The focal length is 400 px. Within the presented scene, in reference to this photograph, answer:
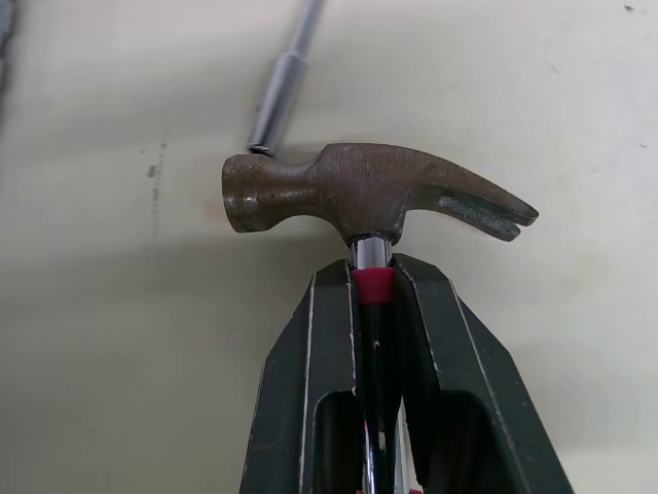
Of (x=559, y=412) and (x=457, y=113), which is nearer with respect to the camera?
(x=559, y=412)

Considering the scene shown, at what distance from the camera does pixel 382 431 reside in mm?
77

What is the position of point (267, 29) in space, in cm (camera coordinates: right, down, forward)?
(-2.0, -7.0, 13.0)

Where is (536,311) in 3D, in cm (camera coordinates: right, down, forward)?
(5.2, 1.6, 10.0)

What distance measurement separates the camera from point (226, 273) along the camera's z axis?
0.110 meters

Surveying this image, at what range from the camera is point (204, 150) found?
12.2cm

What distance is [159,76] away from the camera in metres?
0.131

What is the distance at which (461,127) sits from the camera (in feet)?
0.377

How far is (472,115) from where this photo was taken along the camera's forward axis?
115 mm

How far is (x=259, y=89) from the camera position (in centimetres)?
12.4

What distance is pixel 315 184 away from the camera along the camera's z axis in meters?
0.094

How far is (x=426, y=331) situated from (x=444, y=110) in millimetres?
76

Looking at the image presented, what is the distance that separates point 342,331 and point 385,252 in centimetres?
2.9

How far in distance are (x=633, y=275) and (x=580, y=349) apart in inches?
0.93

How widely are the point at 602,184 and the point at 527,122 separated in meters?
0.026

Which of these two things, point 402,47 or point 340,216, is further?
point 402,47

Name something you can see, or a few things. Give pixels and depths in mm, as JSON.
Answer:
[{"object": "hammer", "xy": [370, 189], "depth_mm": 94}]
